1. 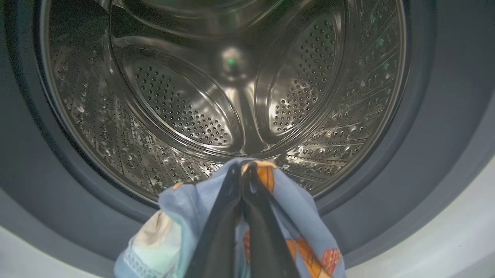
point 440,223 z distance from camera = 15 cm
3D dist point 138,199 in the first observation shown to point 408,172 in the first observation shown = 26 cm
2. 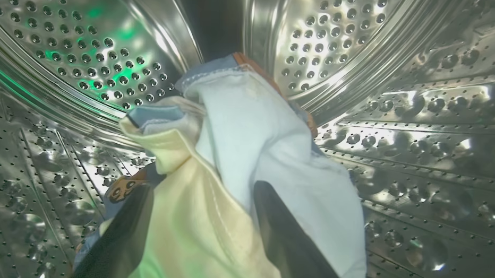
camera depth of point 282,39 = 26 cm
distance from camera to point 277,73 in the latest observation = 28 cm
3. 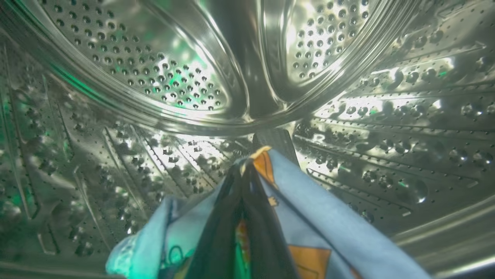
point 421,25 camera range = 20 cm
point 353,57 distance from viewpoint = 26 cm
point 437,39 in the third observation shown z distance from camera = 19 cm
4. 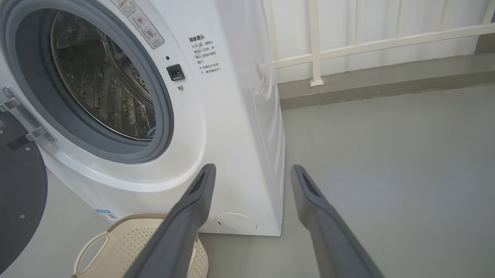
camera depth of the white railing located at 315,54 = 94 cm
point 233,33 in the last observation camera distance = 24 cm
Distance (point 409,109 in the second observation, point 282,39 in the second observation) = 13 cm
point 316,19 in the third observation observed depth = 24 cm
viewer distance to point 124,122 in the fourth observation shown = 55 cm
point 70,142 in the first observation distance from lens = 16 cm
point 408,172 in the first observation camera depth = 15 cm
